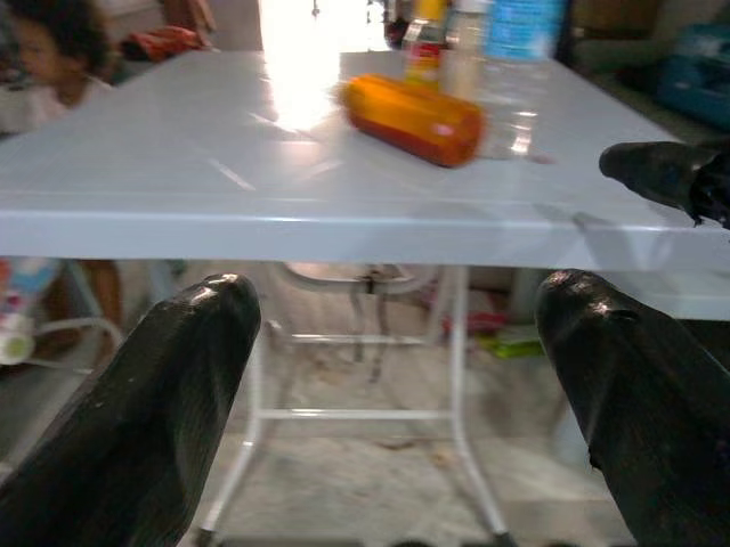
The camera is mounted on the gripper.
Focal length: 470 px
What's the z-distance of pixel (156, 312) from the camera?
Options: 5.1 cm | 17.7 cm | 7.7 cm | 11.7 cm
7.7 cm
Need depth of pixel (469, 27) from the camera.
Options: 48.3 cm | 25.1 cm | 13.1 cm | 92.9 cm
48.3 cm
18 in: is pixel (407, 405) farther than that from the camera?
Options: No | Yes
Yes
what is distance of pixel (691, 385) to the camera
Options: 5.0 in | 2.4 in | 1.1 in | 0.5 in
2.4 in
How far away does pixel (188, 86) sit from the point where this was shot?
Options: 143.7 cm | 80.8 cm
80.8 cm
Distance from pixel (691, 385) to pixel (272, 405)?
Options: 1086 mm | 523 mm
1086 mm
